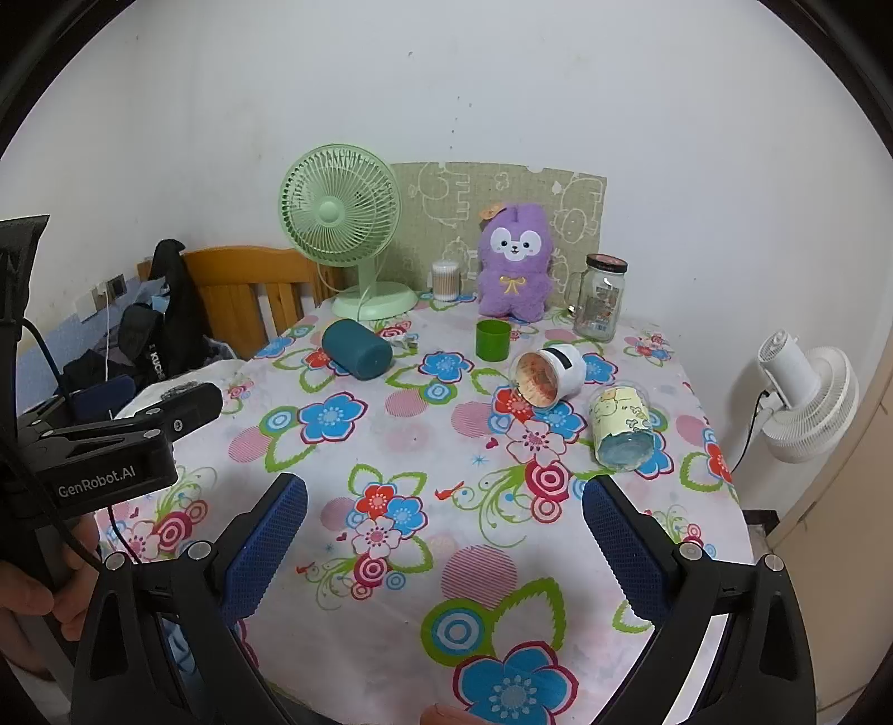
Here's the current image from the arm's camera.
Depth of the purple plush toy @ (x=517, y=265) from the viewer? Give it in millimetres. Roughly 571mm from the viewpoint.
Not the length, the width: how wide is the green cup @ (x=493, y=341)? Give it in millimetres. Looks like 50mm.
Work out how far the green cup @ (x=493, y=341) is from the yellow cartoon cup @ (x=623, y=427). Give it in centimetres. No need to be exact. Looks like 24cm.
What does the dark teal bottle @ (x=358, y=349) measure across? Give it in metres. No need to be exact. 0.07m or so.
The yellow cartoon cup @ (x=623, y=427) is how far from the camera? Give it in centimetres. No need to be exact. Approximately 29cm.
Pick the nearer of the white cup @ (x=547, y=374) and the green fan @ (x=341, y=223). The white cup sits closer.
